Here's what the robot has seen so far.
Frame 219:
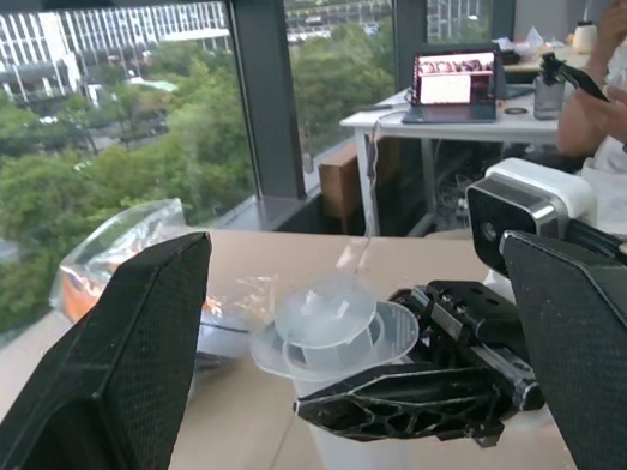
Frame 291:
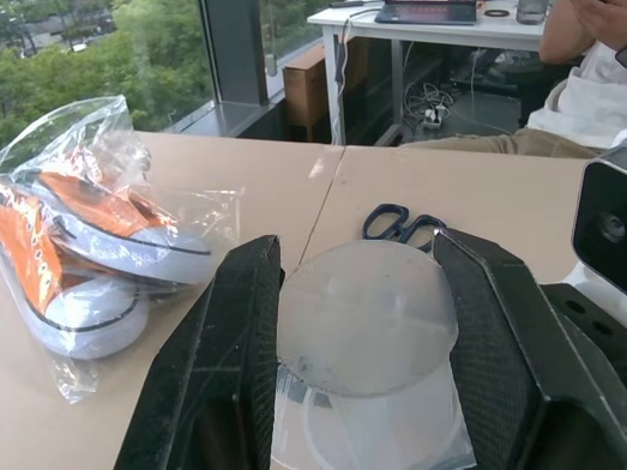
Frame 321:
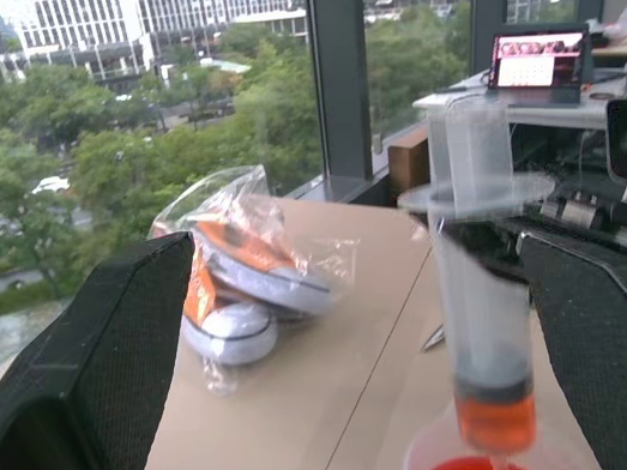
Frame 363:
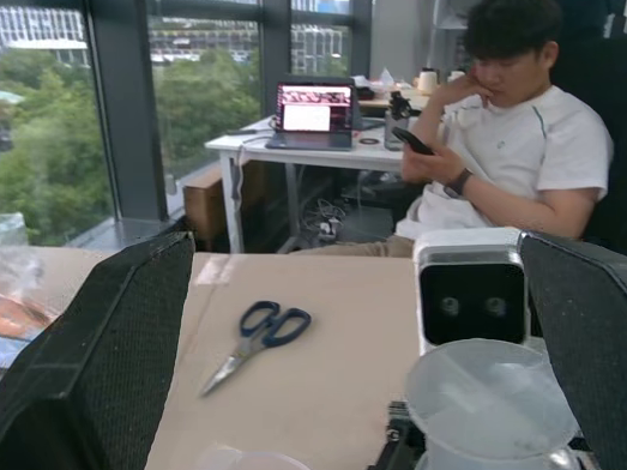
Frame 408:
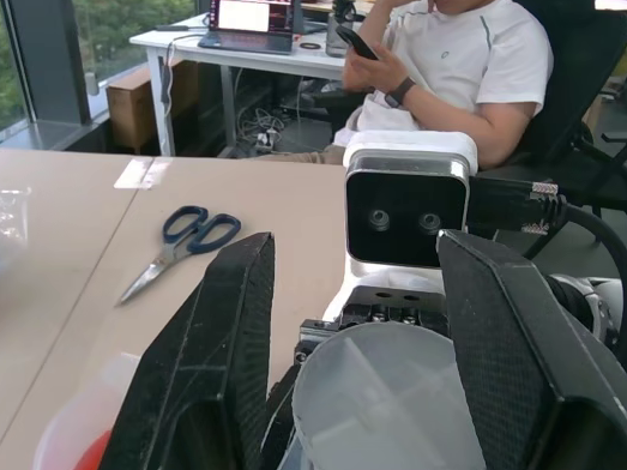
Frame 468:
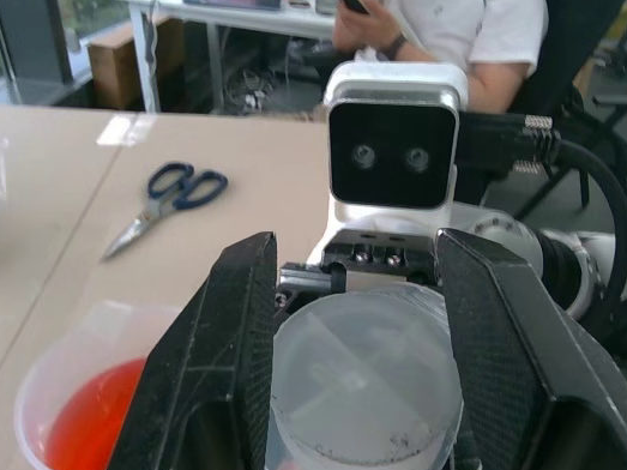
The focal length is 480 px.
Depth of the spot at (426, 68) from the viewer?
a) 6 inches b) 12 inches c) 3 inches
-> a
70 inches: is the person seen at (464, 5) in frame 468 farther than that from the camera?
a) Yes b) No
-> b
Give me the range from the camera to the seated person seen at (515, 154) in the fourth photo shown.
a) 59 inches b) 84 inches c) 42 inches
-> c
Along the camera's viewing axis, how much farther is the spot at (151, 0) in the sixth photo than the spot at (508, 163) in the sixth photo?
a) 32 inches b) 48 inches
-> b
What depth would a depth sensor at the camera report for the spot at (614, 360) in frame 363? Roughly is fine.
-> 3 inches
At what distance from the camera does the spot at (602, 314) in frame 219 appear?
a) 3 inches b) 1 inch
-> a
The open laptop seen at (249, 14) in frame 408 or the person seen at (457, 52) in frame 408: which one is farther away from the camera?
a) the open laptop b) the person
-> a
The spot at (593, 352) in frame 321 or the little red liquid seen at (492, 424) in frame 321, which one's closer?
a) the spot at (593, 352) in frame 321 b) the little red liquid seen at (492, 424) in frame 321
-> a
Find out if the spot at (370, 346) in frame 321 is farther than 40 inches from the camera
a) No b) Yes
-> a
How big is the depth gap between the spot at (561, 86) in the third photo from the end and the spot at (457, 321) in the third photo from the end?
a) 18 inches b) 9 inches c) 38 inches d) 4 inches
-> c
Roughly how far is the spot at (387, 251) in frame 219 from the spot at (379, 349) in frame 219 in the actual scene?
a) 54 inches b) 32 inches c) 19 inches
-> c
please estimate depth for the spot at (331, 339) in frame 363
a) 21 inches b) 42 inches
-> a
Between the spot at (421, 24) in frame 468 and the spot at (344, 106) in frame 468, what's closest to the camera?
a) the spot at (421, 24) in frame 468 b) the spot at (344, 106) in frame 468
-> b
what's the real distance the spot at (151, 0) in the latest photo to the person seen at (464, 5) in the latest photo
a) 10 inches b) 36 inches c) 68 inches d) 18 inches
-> b
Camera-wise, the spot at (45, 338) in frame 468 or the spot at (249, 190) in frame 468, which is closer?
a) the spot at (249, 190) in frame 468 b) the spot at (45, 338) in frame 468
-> b
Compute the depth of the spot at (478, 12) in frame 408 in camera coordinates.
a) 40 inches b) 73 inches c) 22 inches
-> a
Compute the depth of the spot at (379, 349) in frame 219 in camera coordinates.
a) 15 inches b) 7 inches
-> b
